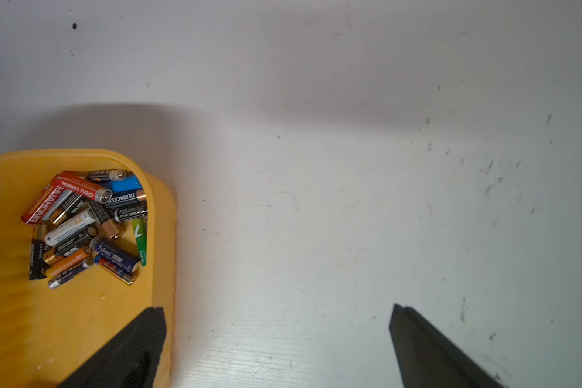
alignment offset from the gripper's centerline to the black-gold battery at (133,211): left 13.8 cm and down 4.5 cm
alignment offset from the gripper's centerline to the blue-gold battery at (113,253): left 15.5 cm and down 7.7 cm
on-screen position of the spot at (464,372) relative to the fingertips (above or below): below
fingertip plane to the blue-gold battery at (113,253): 11.8 cm
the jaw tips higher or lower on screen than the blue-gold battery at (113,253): lower
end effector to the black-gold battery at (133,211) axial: 13.7 cm
